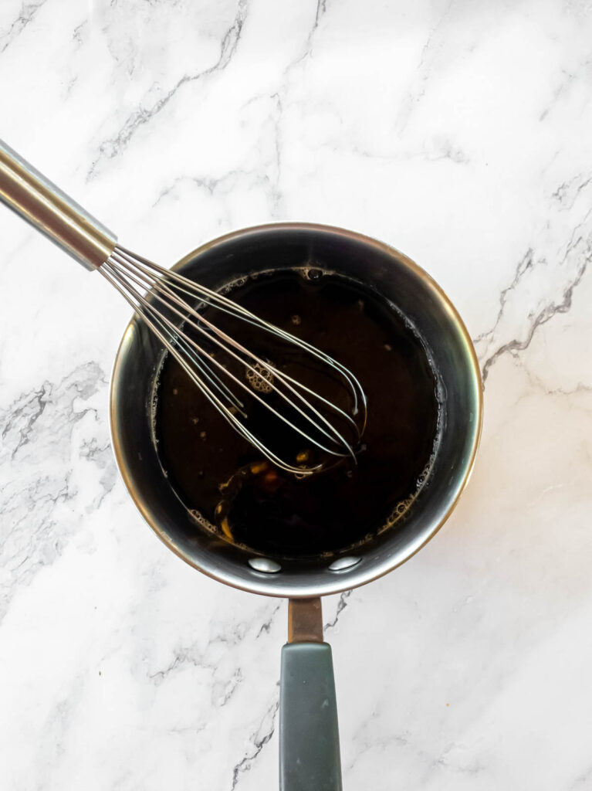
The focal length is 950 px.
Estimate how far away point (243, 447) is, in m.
0.451
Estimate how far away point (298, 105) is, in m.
0.503
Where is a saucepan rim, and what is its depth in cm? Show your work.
Position in the image: (356, 573)
Opposite edges: (248, 589), (371, 238)
Apparent size = √((371 − 248)² + (589 − 238)²) = 372 px
Actual size ≈ 15.7 cm
Distance = focal length × actual size / apparent size = 950 × 15.7 / 372 = 40.1 cm
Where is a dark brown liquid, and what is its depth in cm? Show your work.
Position in the image: (337, 487)
Opposite edges: (197, 529), (399, 316)
Apparent size = √((399 − 197)² + (529 − 316)²) = 294 px
Actual size ≈ 13.9 cm
Distance = focal length × actual size / apparent size = 950 × 13.9 / 294 = 44.9 cm
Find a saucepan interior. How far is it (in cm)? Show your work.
Position in the image: (392, 290)
Opposite edges: (170, 546), (427, 276)
Apparent size = √((427 − 170)² + (546 − 276)²) = 373 px
Actual size ≈ 16.3 cm
Distance = focal length × actual size / apparent size = 950 × 16.3 / 373 = 41.5 cm
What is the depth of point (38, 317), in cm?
50.7
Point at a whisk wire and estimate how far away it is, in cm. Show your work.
Position in the image: (212, 369)
Opposite edges: (108, 258), (353, 450)
Apparent size = √((353 − 108)² + (450 − 258)²) = 311 px
Actual size ≈ 14.3 cm
Distance = focal length × actual size / apparent size = 950 × 14.3 / 311 = 43.7 cm
